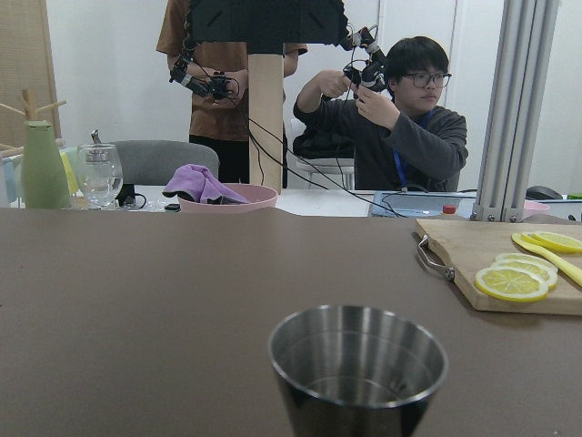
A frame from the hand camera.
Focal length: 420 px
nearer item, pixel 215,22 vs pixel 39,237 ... Pixel 39,237.
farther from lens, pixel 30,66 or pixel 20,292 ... Pixel 30,66.
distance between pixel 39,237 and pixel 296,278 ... 35 centimeters.
